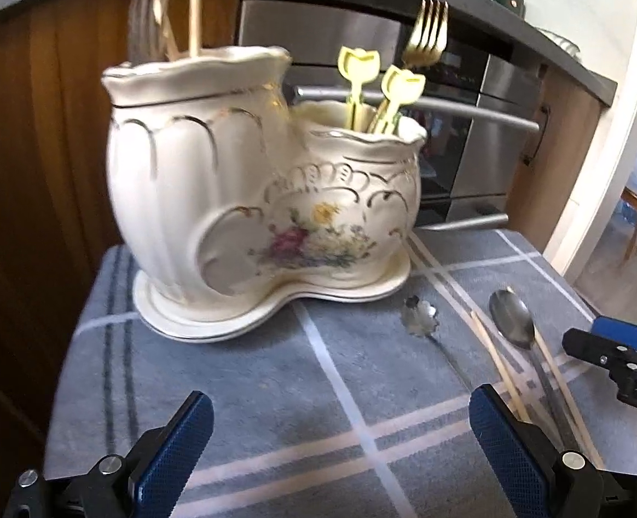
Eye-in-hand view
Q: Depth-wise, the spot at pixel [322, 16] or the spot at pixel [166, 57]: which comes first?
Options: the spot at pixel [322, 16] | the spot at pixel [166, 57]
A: the spot at pixel [166, 57]
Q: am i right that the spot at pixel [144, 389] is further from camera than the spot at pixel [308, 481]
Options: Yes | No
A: Yes
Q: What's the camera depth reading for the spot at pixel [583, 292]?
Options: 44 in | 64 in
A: 44 in
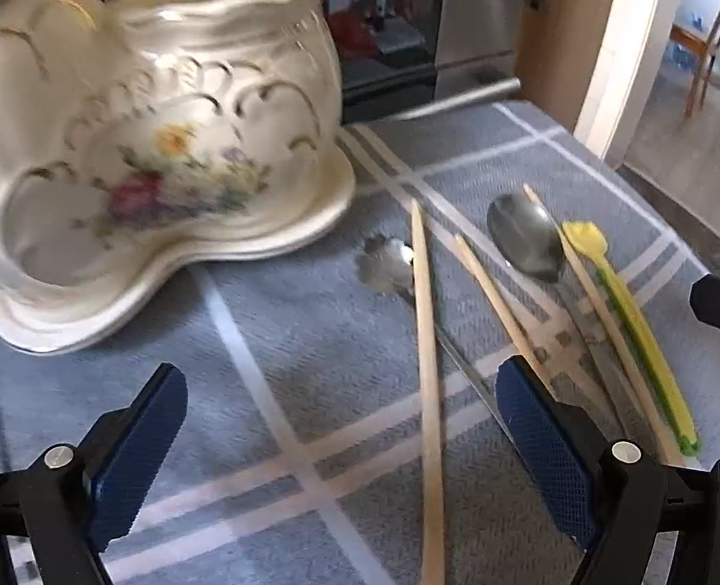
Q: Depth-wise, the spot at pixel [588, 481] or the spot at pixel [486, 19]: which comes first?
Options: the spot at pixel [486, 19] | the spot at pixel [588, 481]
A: the spot at pixel [588, 481]
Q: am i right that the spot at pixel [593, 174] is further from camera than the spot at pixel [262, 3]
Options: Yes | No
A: Yes
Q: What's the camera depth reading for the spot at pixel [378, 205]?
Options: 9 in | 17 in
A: 9 in
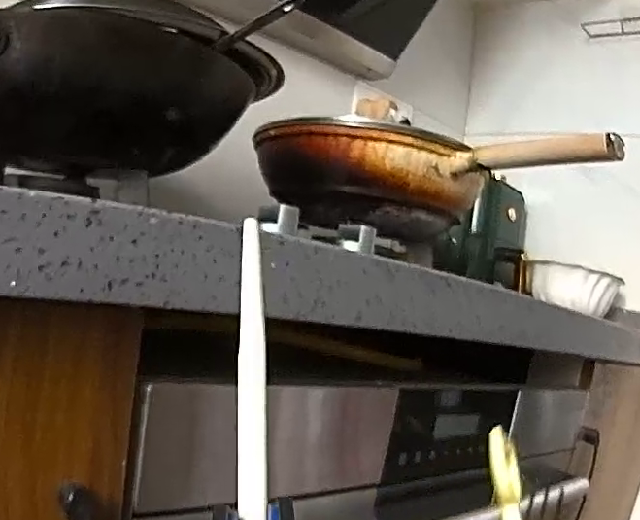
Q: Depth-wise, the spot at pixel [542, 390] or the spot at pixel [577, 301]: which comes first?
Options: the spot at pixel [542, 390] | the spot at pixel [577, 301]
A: the spot at pixel [542, 390]
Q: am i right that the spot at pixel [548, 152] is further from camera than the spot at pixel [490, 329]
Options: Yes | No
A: Yes
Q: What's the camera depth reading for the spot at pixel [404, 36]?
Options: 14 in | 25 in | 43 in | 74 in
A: 43 in
